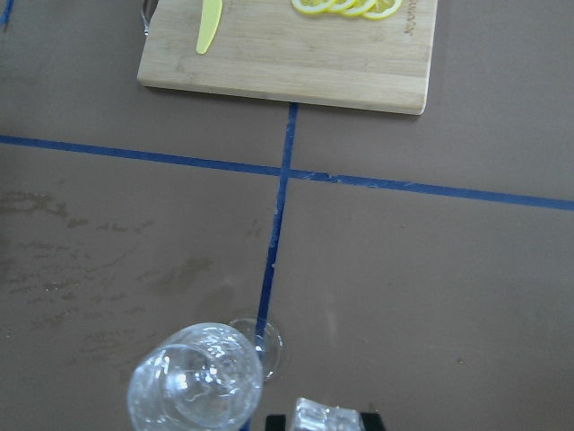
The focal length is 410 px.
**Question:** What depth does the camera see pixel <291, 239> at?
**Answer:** Seen from the camera, pixel <291, 239> lies at a depth of 442 millimeters.

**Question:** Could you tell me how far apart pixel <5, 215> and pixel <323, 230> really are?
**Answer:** distance from pixel <5, 215> to pixel <323, 230> is roughly 371 millimeters

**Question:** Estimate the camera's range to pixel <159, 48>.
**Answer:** Pixel <159, 48> is at a depth of 486 millimeters.

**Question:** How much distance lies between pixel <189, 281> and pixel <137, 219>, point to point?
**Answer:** The direct distance between pixel <189, 281> and pixel <137, 219> works out to 94 millimeters.

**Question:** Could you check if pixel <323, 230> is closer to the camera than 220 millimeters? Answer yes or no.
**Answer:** no

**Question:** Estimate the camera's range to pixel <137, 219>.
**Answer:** In camera coordinates, pixel <137, 219> has a depth of 465 millimeters.

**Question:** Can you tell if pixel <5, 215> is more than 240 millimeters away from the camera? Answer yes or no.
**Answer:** yes

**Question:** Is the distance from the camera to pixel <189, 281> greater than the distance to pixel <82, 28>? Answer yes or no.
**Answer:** no

